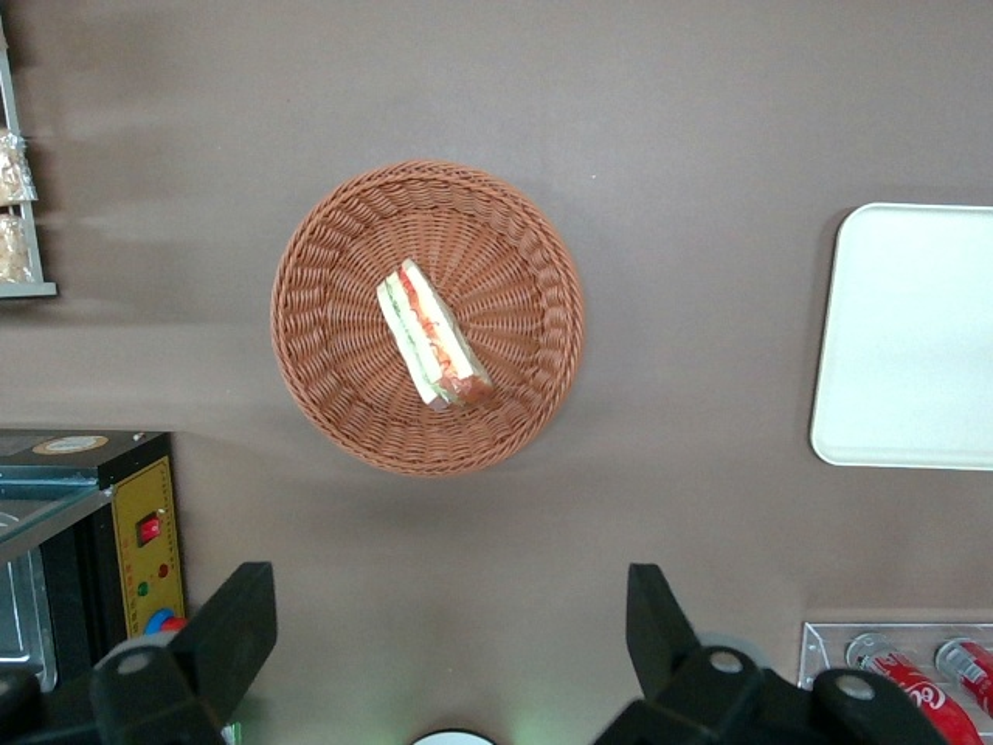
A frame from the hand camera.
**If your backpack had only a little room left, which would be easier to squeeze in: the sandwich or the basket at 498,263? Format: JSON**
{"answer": "the sandwich"}

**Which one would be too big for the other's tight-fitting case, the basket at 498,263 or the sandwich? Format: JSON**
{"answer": "the basket"}

